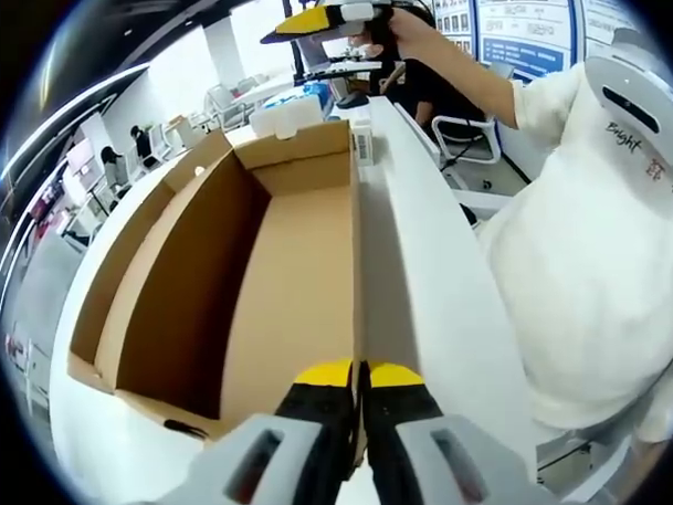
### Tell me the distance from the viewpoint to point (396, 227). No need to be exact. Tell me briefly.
Point (396, 227) appears at a camera distance of 9 in.

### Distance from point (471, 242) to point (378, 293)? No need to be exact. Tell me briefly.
Going straight from point (378, 293) to point (471, 242) covers 4 in.

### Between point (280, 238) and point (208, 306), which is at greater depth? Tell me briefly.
For point (280, 238) versus point (208, 306), the deeper object is point (280, 238).

